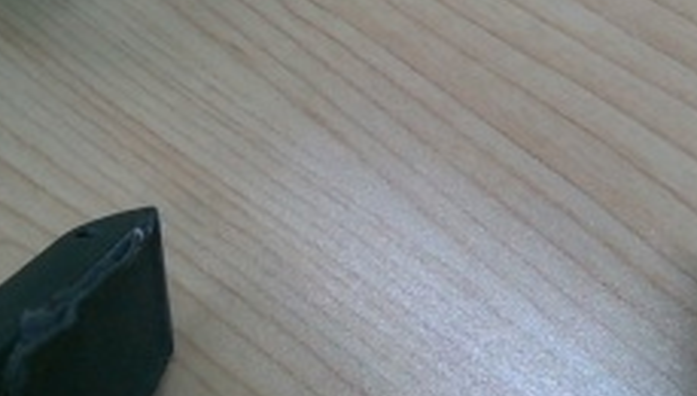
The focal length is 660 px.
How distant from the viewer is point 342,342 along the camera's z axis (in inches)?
3.95

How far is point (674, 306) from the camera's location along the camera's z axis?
9.8 centimetres

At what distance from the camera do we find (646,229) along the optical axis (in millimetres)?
105

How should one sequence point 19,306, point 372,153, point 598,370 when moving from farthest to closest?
point 372,153 > point 598,370 > point 19,306

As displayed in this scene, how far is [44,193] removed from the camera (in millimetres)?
117

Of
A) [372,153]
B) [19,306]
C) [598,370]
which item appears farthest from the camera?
[372,153]

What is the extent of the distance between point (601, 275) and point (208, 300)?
6.2cm

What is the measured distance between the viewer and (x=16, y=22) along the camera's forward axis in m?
0.14

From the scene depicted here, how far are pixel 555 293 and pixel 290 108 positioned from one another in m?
0.06

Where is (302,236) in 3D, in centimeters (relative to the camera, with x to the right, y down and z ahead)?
(-0.7, 0.6, 10.9)

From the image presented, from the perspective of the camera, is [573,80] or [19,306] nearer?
[19,306]

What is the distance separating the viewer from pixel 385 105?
0.394ft

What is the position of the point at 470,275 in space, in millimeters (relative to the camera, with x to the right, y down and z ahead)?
(19, 12, 104)

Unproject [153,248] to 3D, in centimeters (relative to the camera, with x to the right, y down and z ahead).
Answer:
(-2.4, 0.6, 8.3)

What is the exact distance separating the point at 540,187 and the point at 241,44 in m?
0.06

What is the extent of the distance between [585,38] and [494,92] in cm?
2.3

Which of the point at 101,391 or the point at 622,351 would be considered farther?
the point at 622,351

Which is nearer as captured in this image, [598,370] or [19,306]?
[19,306]

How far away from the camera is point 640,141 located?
0.11 meters

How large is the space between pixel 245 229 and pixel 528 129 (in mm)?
52

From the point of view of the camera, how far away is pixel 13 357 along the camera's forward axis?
0.06 meters

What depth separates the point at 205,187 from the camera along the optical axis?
0.12 metres
